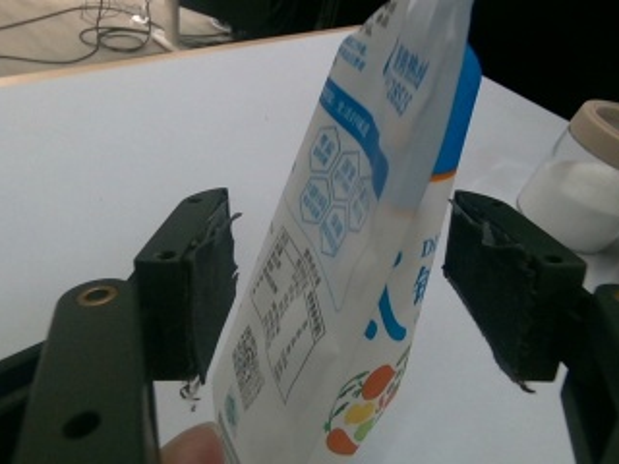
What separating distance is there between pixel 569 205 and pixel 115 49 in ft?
6.327

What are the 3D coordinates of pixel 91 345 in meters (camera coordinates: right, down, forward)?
(-0.032, 0.017, 0.062)

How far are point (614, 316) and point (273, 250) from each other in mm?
73

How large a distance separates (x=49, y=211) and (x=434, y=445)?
245 mm

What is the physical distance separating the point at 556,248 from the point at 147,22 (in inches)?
90.70

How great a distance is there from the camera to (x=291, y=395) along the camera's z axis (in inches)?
3.79

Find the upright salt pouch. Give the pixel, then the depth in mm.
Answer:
(358, 242), 79 mm

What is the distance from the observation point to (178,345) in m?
0.081

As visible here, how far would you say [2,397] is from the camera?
2.59 inches

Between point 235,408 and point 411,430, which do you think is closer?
point 235,408

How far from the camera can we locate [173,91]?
371 mm

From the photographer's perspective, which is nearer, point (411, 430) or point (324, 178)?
point (324, 178)

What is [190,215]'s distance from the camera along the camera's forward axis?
9.2cm

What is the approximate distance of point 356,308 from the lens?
0.257 feet

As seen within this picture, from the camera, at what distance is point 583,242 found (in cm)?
32.2

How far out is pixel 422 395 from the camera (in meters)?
0.213

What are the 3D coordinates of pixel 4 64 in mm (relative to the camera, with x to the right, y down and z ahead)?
(-1104, -606, 1518)

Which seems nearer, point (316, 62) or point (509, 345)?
point (509, 345)
